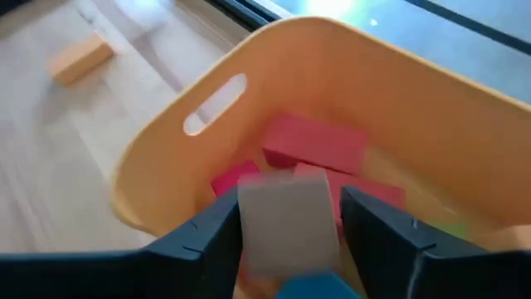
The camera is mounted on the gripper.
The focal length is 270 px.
Could you estimate how far the pale block at (289, 218) is from the fingertips of the gripper? A rough figure will do.
Answer:
2 cm
